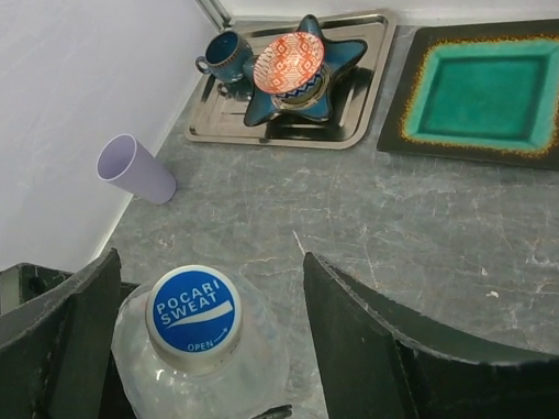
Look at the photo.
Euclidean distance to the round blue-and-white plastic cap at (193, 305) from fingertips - 1 inch
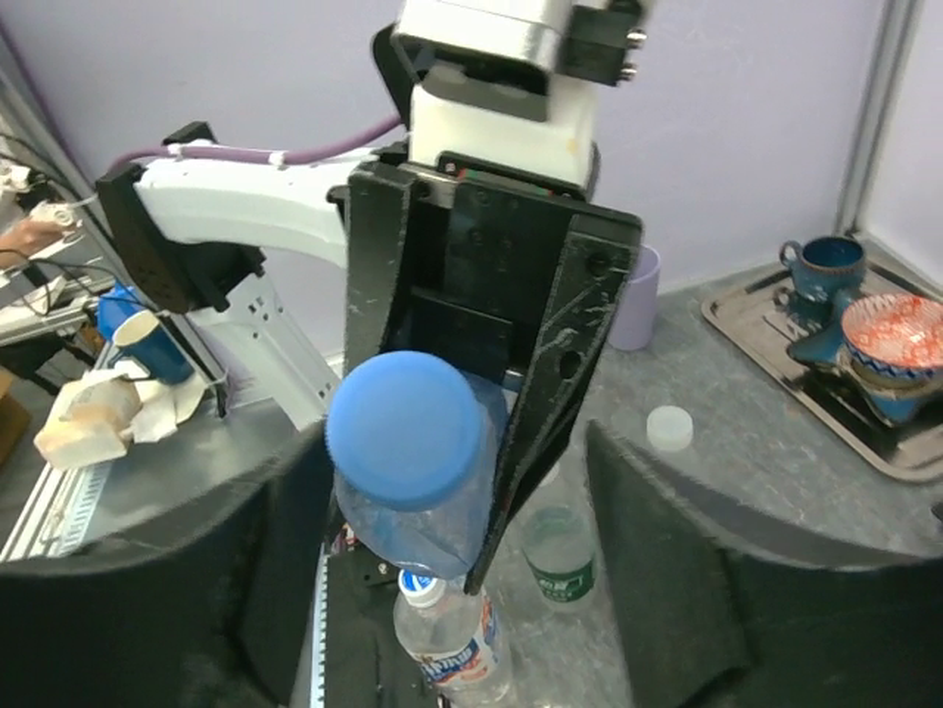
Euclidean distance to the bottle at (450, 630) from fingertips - 13 inches
